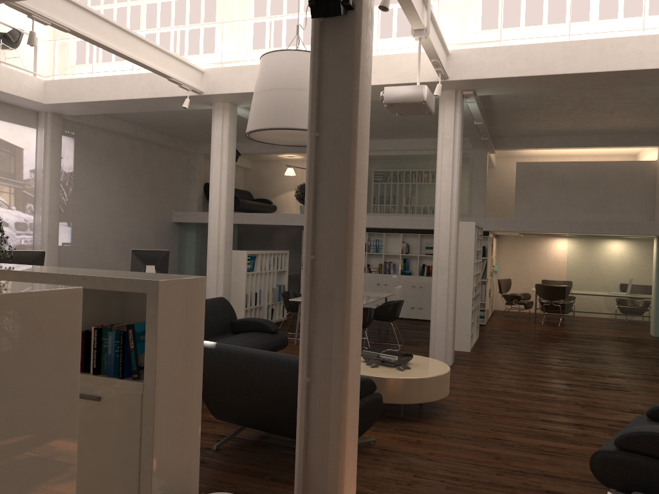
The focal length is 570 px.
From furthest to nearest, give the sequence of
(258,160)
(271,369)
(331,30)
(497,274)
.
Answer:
1. (258,160)
2. (497,274)
3. (271,369)
4. (331,30)

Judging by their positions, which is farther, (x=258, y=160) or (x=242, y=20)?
(x=258, y=160)

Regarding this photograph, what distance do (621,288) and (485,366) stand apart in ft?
20.9

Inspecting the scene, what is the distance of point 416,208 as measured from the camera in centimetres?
1714

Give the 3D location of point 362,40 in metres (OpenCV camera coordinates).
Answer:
(0.25, -1.59, 4.39)

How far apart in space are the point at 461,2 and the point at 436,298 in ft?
18.0

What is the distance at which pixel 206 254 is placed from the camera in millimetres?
18784

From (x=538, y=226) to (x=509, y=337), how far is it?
314 centimetres

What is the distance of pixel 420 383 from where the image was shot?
22.9 feet

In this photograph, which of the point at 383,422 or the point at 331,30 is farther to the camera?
the point at 383,422

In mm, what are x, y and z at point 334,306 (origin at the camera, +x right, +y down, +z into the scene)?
(42, 456, 4374)

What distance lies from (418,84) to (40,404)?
622 centimetres

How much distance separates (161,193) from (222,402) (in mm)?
13621

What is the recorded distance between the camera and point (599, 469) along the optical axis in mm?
4644

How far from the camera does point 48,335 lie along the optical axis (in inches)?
107

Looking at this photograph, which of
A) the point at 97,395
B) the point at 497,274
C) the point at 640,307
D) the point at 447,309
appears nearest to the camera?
the point at 97,395

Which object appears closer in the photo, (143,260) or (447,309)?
(447,309)

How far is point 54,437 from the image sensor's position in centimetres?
277

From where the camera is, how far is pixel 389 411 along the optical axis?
24.4 feet

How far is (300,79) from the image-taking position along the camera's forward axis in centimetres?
759

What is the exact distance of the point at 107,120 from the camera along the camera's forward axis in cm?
1529

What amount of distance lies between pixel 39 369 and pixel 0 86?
1100 centimetres

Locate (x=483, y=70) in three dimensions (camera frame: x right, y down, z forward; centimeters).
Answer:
(255, -293, 945)
